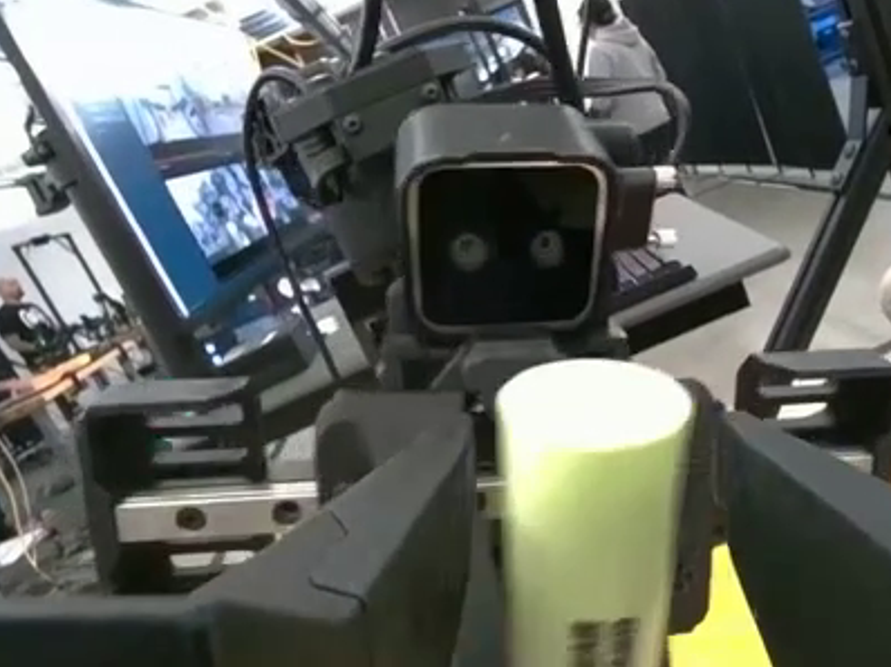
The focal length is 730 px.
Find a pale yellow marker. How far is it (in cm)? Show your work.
Pixel: (594, 415)
Endpoints: (504, 533), (674, 533)
Size in the image = 674 − 504 = 170 px
True size ≈ 1.9 cm
Depth = focal length × true size ÷ size in the image = 730 × 1.9 ÷ 170 = 8.2 cm
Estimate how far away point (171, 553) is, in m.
0.164
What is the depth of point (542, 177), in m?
0.162
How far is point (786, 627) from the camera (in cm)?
8.3
